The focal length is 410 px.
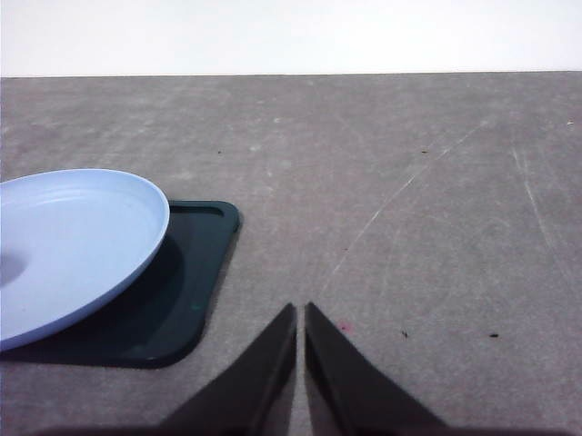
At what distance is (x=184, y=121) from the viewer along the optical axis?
21.07 inches

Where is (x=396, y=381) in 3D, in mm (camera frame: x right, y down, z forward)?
(53, 90, 224)

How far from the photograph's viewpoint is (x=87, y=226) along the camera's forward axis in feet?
1.091

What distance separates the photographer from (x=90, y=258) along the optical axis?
0.301 meters

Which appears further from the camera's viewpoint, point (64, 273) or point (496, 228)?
point (496, 228)

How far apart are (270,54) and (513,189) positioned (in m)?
0.448

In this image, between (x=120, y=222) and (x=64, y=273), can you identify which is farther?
(x=120, y=222)

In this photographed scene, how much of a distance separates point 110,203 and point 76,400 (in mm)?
177

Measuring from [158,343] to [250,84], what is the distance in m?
0.502

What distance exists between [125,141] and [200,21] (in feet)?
0.904

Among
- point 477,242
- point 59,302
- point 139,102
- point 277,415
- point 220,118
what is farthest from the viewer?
point 139,102

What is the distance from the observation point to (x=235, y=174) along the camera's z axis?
41.6 cm

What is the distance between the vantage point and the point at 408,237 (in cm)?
32.6

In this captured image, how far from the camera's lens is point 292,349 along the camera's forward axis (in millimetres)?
96

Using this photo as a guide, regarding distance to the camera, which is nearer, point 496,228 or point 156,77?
point 496,228

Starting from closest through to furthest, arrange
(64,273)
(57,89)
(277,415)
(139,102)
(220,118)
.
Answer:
(277,415), (64,273), (220,118), (139,102), (57,89)

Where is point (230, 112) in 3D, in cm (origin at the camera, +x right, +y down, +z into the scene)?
(-9.2, -14.2, 55.6)

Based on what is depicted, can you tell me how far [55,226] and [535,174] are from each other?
434mm

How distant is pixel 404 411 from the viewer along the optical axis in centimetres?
6.9

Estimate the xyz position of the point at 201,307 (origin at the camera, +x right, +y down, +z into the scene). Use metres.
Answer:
(-0.062, 0.057, 0.261)

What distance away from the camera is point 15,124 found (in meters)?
0.536

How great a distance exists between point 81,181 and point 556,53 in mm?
700

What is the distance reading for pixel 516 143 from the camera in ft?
1.500
